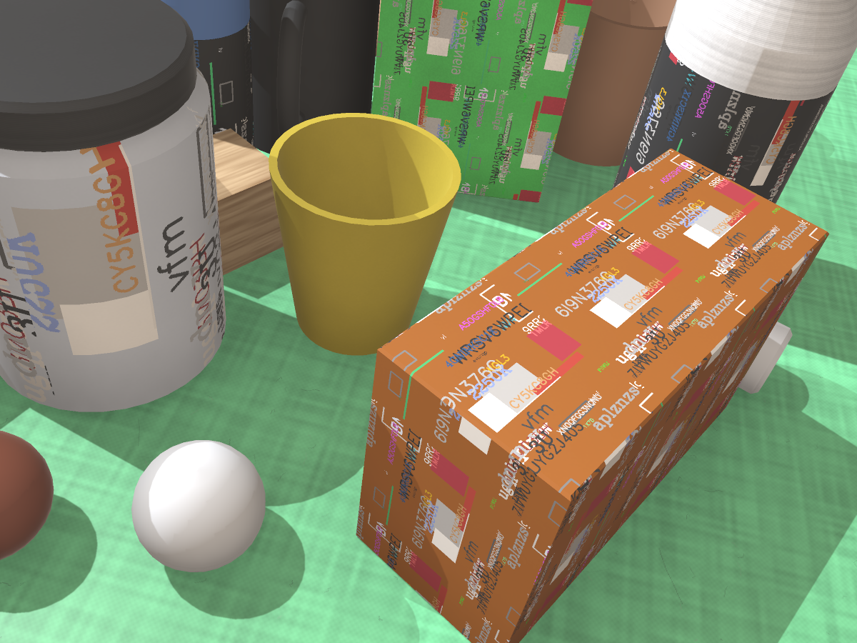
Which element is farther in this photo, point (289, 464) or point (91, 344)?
point (289, 464)

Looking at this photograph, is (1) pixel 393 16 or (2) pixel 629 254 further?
(1) pixel 393 16

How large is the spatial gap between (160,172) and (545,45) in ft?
0.64

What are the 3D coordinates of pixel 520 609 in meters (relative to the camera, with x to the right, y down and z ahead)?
(0.025, 0.078, 0.225)

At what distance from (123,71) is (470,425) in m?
0.14

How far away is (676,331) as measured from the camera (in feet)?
0.75

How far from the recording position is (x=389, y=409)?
222mm

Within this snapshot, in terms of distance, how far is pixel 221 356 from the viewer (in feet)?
1.06

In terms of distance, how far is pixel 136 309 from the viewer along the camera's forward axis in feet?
0.87

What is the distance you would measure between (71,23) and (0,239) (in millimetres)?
67

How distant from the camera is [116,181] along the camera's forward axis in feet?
0.76

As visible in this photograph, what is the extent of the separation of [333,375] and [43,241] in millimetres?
123

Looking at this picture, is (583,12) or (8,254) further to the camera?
(583,12)

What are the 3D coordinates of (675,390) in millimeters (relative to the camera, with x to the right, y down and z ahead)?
(64, 18, 214)

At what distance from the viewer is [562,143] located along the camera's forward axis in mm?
452

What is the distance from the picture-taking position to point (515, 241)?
398 mm

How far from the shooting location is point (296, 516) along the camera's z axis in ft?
0.92
